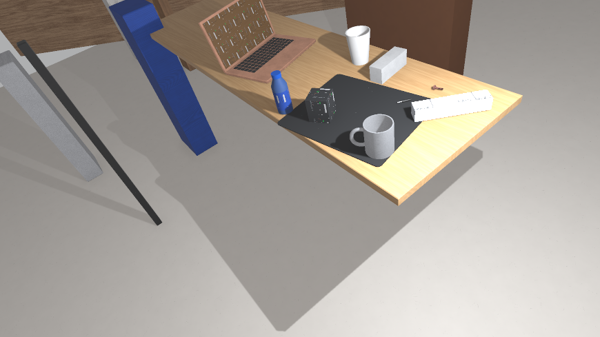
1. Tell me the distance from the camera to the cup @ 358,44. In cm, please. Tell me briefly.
Estimated at 121.6 centimetres.
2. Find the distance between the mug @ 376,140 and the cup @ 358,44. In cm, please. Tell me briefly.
roughly 47.9 centimetres
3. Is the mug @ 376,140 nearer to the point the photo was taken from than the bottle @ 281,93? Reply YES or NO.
YES
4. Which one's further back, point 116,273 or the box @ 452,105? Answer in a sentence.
Point 116,273 is the farther one.
